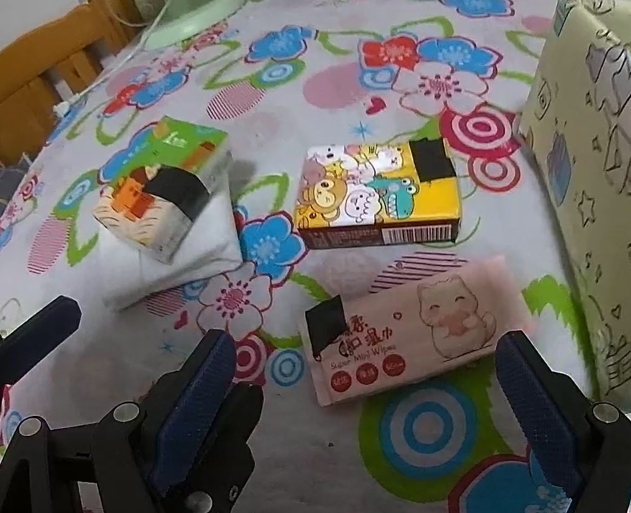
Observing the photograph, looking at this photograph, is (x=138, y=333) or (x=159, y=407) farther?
(x=138, y=333)

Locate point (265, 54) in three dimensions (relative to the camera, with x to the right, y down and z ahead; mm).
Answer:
(-54, -195, 326)

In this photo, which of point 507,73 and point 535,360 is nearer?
point 535,360

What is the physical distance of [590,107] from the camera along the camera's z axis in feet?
0.324

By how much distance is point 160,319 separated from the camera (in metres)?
0.187

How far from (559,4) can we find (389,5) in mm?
298

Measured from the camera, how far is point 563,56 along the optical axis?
0.366 ft

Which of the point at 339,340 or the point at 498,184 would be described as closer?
the point at 339,340

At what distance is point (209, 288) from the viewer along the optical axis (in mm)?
189

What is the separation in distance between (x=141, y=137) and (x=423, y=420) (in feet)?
1.012

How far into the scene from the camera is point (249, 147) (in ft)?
0.803

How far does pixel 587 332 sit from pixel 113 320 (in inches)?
9.57

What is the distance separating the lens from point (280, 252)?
19.1 cm

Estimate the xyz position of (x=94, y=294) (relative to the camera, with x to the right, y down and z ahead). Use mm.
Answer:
(-142, 26, 209)

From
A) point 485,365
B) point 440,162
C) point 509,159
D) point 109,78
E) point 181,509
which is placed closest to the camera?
point 181,509

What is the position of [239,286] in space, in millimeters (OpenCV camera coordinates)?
(-38, 15, 185)

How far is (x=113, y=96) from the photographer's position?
1.247 feet

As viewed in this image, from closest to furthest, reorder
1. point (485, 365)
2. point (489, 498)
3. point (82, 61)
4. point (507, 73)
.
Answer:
point (489, 498), point (485, 365), point (507, 73), point (82, 61)

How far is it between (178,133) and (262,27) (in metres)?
0.279

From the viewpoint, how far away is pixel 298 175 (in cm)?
21.7

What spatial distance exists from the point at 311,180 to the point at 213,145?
5.4 centimetres

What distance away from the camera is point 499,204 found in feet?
0.565
